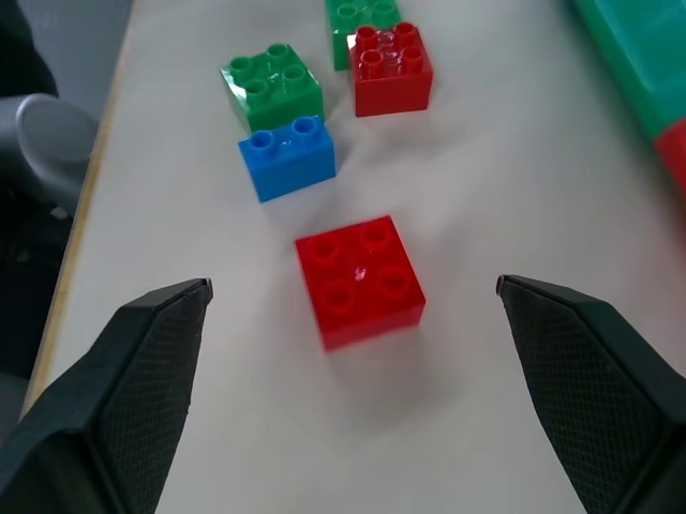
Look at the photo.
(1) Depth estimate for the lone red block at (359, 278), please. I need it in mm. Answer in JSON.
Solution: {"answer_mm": 124}
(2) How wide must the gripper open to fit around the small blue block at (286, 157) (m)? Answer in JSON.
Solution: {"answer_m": 0.032}
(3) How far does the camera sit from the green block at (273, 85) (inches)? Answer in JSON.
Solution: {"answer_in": 6.7}
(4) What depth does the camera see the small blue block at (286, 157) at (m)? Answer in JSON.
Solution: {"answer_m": 0.153}
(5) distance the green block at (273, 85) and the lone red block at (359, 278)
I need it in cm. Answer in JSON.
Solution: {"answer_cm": 9.4}
